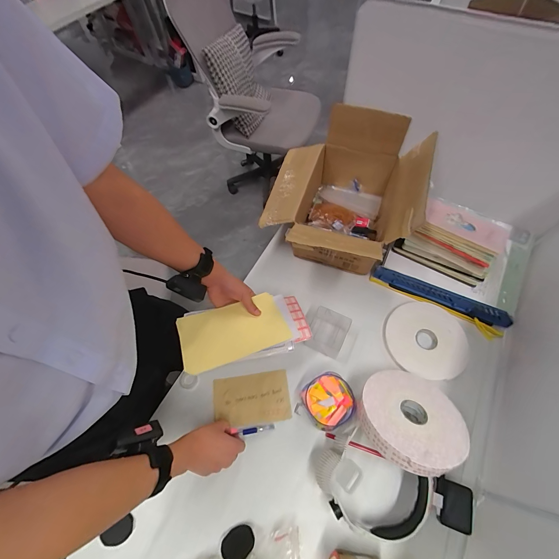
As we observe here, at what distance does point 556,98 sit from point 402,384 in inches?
26.00

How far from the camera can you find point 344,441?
20.70 inches

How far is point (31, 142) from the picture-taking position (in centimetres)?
21.3

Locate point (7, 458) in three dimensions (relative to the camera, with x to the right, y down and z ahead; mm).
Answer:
(-247, 162, 260)

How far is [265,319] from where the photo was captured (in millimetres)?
606

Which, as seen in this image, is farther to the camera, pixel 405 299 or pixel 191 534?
pixel 405 299

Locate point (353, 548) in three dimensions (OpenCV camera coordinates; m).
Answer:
(0.128, 0.466, 0.496)

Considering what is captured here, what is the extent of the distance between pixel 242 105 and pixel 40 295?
1.179 meters

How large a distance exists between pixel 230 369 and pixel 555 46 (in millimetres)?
851

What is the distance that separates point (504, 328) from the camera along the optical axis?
64.5 cm

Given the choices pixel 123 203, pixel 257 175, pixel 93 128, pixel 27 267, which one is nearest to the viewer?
pixel 27 267

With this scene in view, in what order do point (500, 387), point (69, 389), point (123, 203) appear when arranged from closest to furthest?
point (69, 389), point (123, 203), point (500, 387)

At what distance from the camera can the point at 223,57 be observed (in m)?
1.147

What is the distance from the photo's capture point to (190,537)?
0.510 metres

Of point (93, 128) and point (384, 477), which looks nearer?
point (93, 128)

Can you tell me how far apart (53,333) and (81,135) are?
194 millimetres

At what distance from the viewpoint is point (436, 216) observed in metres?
0.629

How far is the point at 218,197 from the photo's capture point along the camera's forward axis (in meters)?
1.764

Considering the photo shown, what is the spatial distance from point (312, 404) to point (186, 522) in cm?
30.9

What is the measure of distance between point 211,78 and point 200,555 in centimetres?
148.1

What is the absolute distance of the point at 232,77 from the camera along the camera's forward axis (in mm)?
1168

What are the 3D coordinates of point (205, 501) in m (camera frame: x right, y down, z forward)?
(-0.141, 0.420, 0.541)

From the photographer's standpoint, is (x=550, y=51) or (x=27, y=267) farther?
(x=550, y=51)
